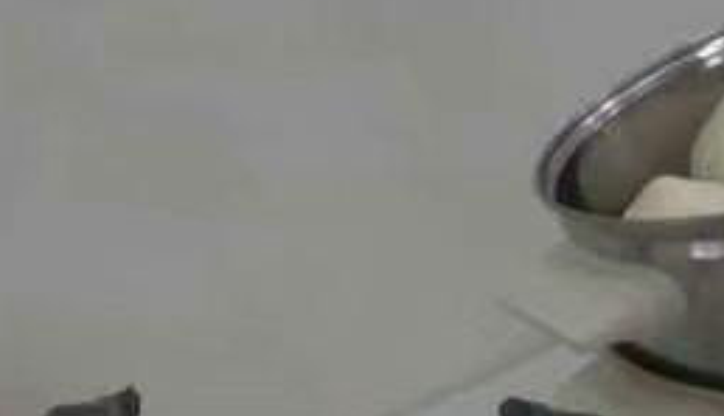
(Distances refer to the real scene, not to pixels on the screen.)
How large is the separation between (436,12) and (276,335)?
11.07 inches

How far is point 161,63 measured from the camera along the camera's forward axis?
2.248 ft

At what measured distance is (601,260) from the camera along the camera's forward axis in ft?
1.299

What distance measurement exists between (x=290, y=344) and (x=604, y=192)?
33.4cm

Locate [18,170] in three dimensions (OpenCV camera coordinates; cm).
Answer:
(-26.7, -2.9, 69.5)

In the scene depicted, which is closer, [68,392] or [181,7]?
[181,7]

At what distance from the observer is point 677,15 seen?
0.704m

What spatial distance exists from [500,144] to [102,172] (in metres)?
0.308

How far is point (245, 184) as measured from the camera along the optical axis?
71.2 cm

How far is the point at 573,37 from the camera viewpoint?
70.3 centimetres

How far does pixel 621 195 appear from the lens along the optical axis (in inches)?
19.55

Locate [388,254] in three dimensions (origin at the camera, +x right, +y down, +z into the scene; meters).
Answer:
(0.019, 0.036, 0.733)

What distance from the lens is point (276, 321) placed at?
0.740 metres

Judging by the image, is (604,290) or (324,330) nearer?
(604,290)

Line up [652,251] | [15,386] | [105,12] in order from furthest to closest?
[15,386], [105,12], [652,251]

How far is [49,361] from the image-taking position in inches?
28.83

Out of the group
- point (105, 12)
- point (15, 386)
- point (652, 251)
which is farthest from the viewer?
point (15, 386)

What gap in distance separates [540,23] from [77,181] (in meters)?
0.372

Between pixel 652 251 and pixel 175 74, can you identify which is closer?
pixel 652 251

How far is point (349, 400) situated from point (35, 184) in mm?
305

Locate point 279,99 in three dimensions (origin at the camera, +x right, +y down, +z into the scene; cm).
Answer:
(-6.4, -8.2, 69.9)

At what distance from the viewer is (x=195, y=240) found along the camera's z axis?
2.359ft

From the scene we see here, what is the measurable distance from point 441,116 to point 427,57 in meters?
0.046
